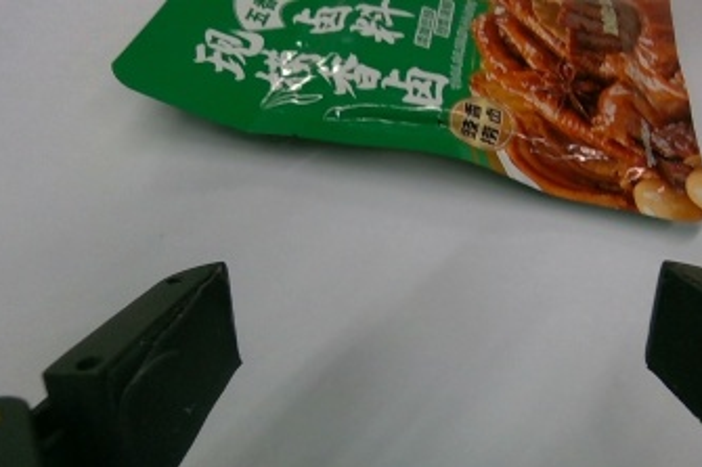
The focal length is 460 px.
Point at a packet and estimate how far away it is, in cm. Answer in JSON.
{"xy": [531, 89], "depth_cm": 18.7}
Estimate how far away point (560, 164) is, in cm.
17.5
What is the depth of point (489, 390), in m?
0.142
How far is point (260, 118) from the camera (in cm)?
16.9
